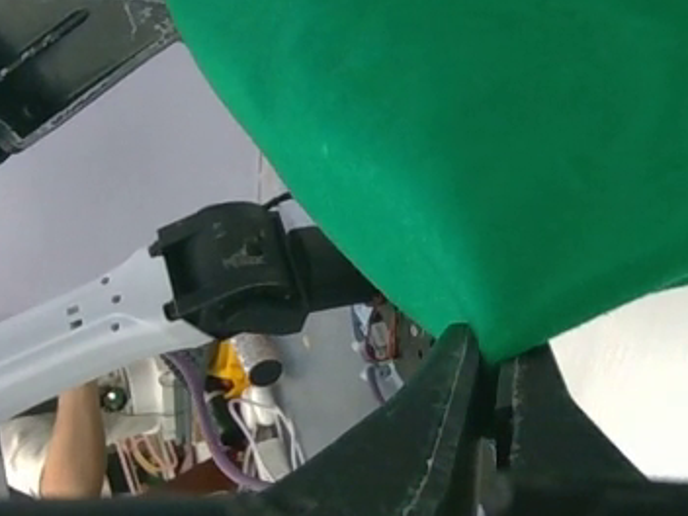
> Can you tell how far the surface at (565, 378) is from the camera?
A) 73.7 cm
B) 43.4 cm
B
> Is the distance from the camera to the shirt @ (675, 75) smaller than the distance from the camera to the surface at (468, 464)?
A) No
B) Yes
A
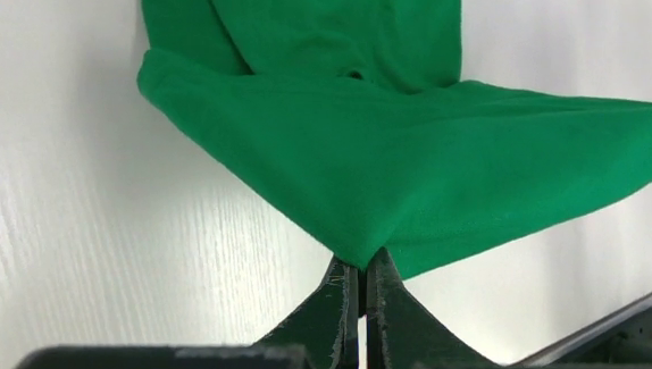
> Can you tell how far the surface at (236, 323) is from the camera?
A) 107.6 cm
B) 31.5 cm
C) 71.5 cm
D) 47.4 cm
B
> Is the distance from the camera to the surface at (334, 53) smaller than the distance from the camera to the surface at (391, 189)?
A) No
B) Yes
A
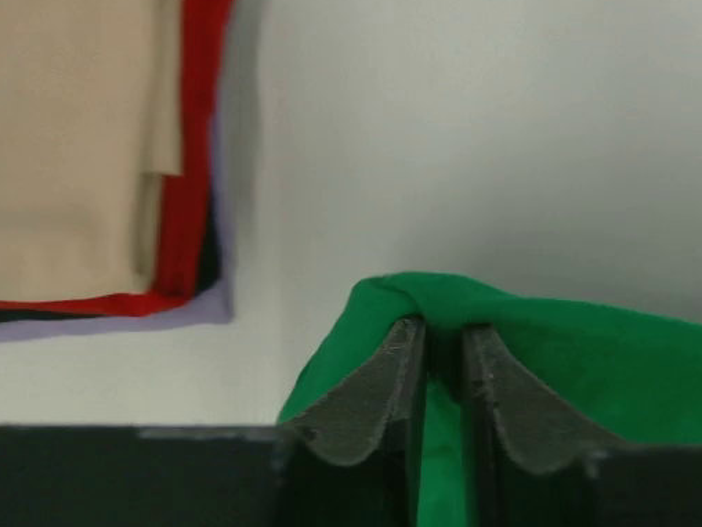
> Can you tell how far the surface at (184, 49) is from the camera?
A) 17.2 cm
B) 30.6 cm
B
> Is the distance from the camera to the surface at (46, 139) smaller than the distance from the camera to the surface at (336, 263)?
A) No
B) Yes
B
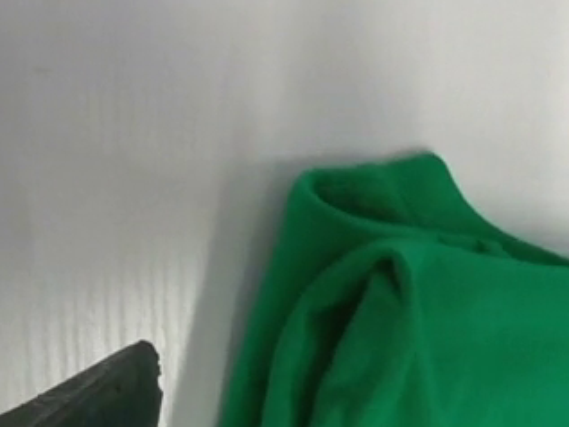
> Can you tell how far the surface at (61, 295) is from the camera?
A) 18.3 cm
B) 12.8 cm
A
